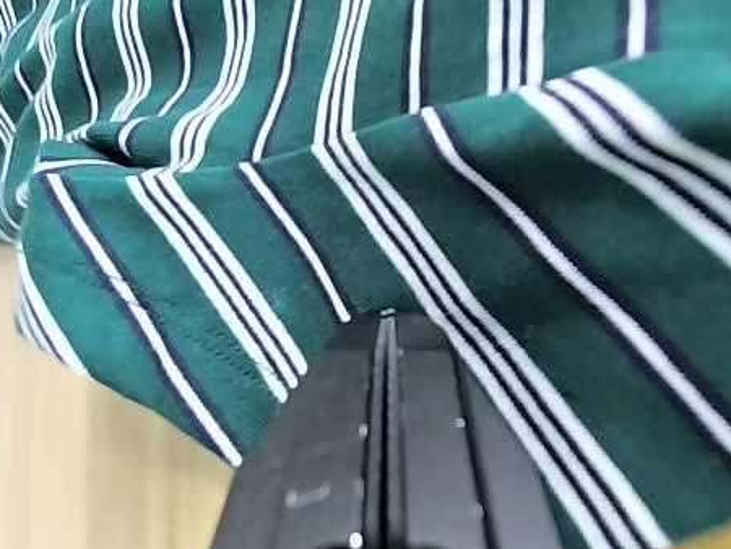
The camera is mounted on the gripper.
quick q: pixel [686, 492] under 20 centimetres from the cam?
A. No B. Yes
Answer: B.
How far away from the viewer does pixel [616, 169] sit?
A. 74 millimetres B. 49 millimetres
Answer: A.
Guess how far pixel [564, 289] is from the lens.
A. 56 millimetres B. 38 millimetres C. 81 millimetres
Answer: C.
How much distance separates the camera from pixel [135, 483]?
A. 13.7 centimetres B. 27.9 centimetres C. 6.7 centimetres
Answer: A.
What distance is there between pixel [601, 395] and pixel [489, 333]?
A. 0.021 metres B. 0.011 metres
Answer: A.
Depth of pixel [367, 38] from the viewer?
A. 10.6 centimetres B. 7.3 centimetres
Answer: A.
